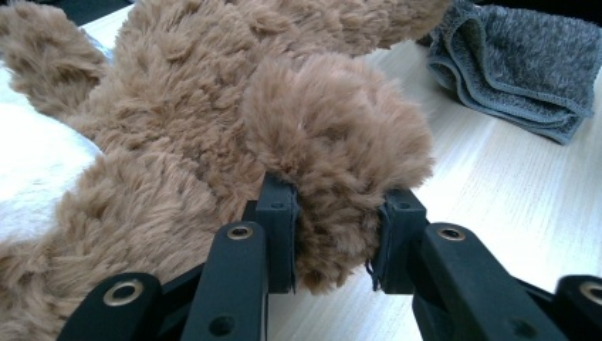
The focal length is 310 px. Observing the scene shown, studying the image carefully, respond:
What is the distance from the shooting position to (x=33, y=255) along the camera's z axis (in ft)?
0.27

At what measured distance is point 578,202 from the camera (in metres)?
0.20

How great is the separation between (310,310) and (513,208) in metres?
0.15

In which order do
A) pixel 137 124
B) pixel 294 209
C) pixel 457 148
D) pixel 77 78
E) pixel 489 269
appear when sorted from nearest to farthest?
pixel 489 269
pixel 294 209
pixel 137 124
pixel 77 78
pixel 457 148

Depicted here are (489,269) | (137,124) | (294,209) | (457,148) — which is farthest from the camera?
(457,148)

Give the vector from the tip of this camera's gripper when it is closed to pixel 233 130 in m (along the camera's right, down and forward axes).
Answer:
(-0.035, -0.023, 0.004)

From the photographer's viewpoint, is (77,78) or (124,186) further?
(77,78)

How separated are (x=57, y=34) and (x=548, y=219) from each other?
306mm

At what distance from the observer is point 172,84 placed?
0.389ft

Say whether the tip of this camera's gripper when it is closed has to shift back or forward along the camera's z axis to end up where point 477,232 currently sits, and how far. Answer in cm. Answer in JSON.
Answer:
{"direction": "forward", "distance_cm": 7.4}

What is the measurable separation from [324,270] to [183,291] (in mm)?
42

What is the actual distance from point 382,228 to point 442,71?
0.20 meters

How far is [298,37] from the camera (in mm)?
148

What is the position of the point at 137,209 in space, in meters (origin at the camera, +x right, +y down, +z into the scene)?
(-0.051, 0.012, 0.095)

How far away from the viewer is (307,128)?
3.61 inches

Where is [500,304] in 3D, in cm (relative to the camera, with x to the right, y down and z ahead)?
(3.3, 2.2, 5.1)

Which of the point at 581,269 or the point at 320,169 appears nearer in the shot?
the point at 320,169

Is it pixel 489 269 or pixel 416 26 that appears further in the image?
pixel 416 26

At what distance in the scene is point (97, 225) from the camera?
90mm

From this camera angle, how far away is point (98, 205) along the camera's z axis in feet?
0.30

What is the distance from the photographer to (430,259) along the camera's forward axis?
68 millimetres

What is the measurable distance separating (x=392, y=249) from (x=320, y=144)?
0.04 m

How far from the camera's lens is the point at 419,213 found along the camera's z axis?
0.08m

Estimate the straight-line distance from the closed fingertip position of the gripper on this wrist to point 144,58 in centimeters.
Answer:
8.9

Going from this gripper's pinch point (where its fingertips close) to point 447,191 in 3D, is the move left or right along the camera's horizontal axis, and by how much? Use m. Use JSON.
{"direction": "right", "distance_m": 0.089}

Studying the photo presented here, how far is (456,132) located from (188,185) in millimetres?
211

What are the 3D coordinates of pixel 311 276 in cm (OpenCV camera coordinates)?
(0.3, 3.3, 9.5)
